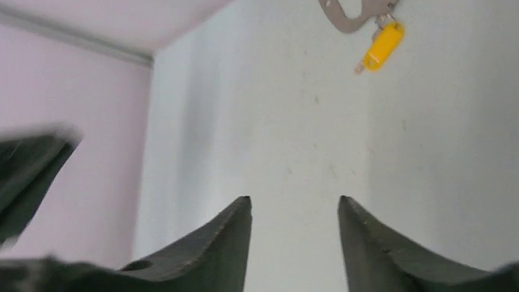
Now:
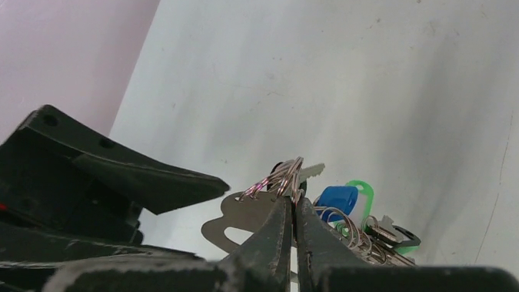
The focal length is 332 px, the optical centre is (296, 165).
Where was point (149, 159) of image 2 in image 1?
moved
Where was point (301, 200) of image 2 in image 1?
on the gripper
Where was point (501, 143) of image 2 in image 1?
out of view
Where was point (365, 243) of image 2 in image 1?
moved
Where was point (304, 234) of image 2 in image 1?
on the gripper
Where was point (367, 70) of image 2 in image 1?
[292, 224]
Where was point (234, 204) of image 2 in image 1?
moved
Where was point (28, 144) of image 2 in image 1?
moved
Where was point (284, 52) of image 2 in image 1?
hidden
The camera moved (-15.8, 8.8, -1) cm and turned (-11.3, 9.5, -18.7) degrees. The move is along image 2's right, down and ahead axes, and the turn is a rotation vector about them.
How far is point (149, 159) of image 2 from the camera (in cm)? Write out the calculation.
Same point in image 1: it moved, so can't triangulate
Estimated depth ≈ 20.7 cm
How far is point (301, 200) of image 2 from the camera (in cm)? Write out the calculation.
Same point in image 1: it moves with the camera, so can't triangulate
Estimated depth ≈ 13.5 cm
